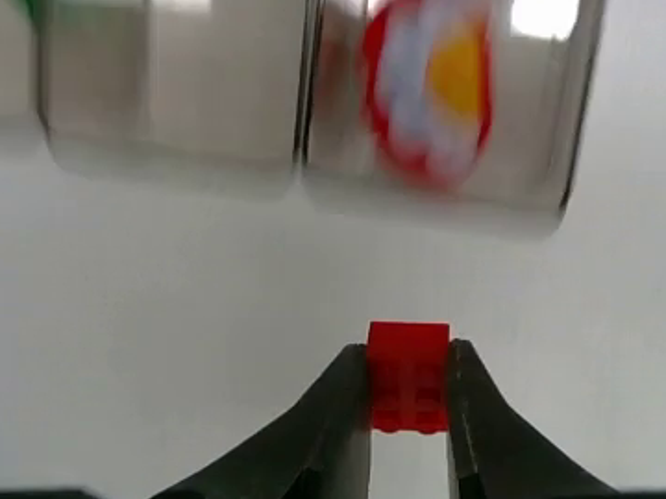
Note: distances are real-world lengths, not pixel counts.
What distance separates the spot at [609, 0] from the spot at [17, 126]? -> Roughly 8.5in in a straight line.
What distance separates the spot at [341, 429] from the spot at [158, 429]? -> Roughly 9.0in in a straight line.
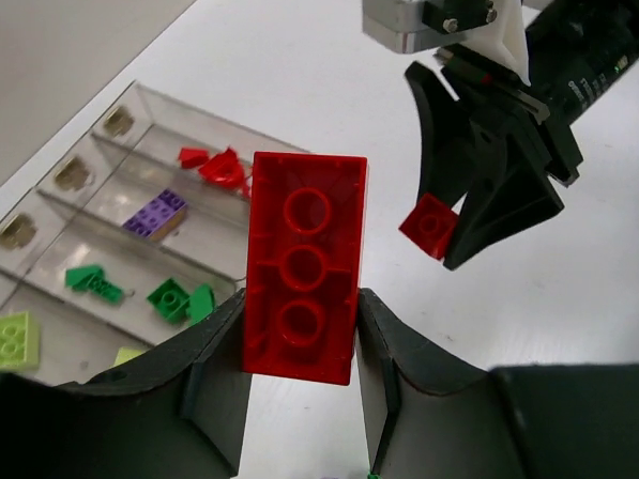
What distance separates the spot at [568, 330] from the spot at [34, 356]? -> Roughly 20.5in in a straight line.
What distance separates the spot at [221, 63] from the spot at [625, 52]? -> Roughly 19.1in in a straight line.
